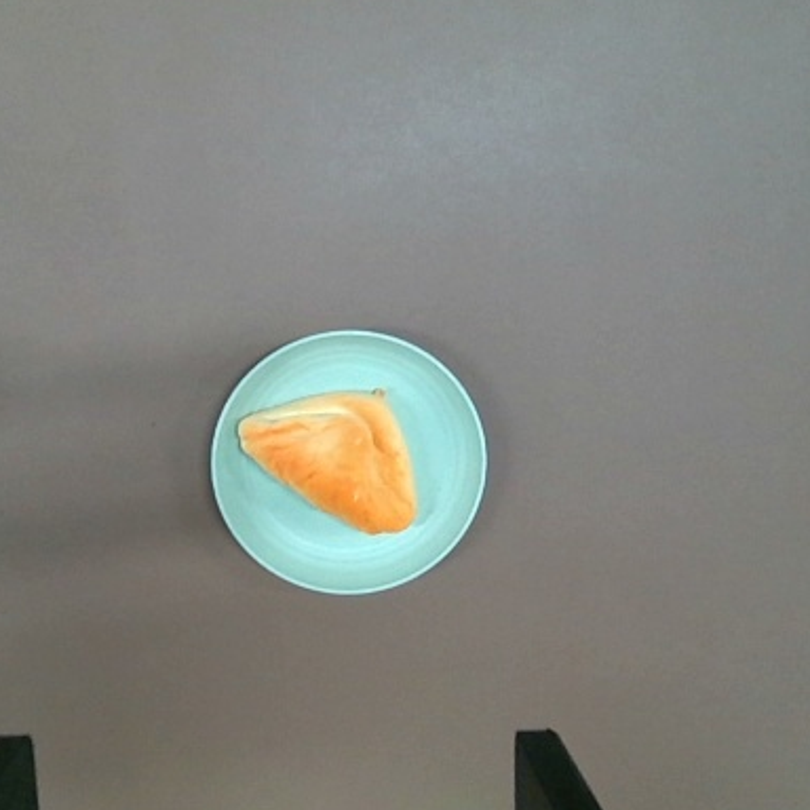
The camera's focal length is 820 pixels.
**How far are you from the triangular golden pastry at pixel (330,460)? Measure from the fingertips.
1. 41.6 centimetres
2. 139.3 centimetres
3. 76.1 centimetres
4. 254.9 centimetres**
1

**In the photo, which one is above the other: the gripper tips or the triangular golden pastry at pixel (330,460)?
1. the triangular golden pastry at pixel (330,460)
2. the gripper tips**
1

